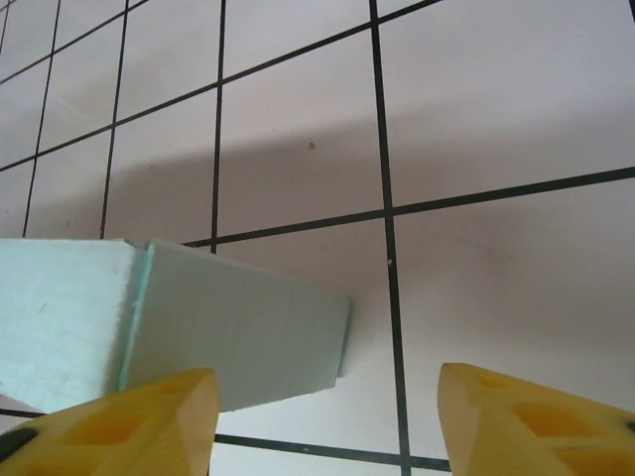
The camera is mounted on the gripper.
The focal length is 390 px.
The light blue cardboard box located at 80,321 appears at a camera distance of 8.4 cm.
